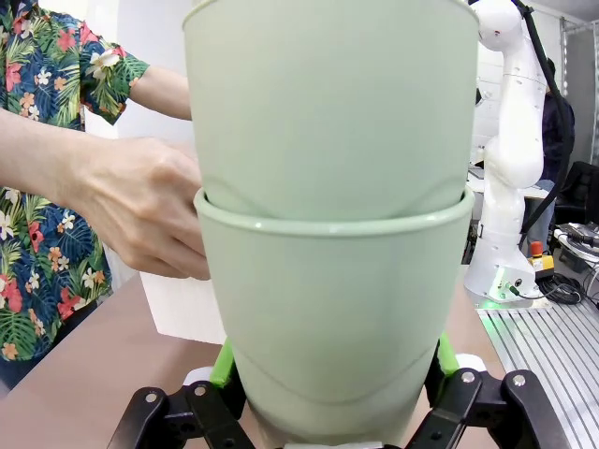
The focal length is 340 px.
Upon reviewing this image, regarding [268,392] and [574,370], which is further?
[574,370]

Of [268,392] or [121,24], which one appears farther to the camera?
[121,24]

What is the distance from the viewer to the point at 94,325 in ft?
1.434

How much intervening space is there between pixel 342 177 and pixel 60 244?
1.982ft

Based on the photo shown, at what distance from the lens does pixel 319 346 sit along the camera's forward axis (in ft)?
0.255

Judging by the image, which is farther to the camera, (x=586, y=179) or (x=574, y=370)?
(x=586, y=179)

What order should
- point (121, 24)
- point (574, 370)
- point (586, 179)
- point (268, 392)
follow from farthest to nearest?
point (586, 179)
point (121, 24)
point (574, 370)
point (268, 392)

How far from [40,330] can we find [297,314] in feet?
1.913

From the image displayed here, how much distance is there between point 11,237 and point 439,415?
1.907 ft

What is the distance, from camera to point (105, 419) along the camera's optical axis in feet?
0.920

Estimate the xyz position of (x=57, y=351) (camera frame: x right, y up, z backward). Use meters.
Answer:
(-0.340, -0.170, -0.368)

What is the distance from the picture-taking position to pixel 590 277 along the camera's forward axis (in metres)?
0.727

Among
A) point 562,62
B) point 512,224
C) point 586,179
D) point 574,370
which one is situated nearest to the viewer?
point 574,370

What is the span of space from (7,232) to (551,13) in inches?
169.62

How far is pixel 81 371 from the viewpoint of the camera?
34.1cm

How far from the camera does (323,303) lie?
72 mm

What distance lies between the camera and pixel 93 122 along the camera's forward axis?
5.436ft

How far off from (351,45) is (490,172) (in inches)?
31.30

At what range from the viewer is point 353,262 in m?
0.067

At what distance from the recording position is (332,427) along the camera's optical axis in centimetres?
9.3

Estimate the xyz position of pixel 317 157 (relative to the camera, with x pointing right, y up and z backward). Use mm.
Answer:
(3, 13, -61)

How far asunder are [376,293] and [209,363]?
0.372 m

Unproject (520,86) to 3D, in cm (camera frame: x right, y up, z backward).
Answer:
(46.6, 30.4, -57.0)
